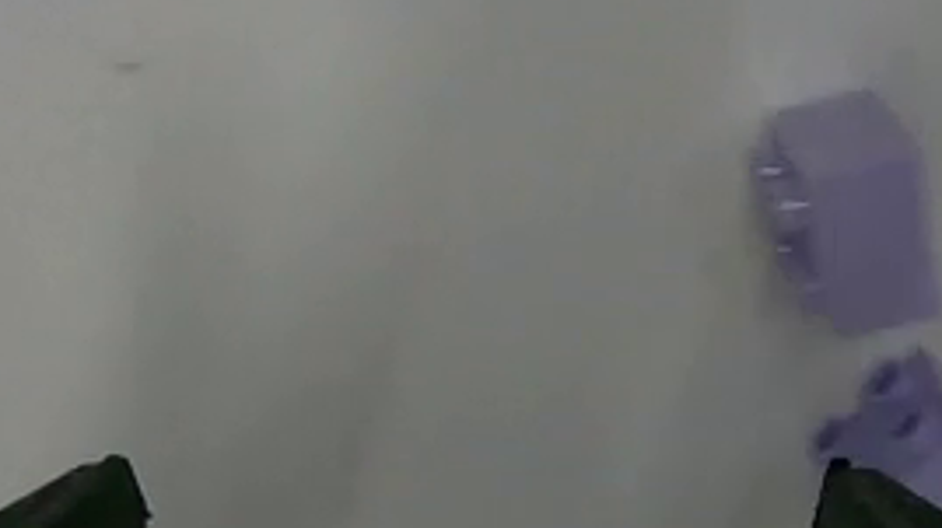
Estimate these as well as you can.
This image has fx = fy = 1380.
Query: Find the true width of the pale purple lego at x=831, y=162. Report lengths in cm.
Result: Approx. 2.7 centimeters
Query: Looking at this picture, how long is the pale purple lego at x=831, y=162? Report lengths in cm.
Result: Approx. 4.2 centimeters
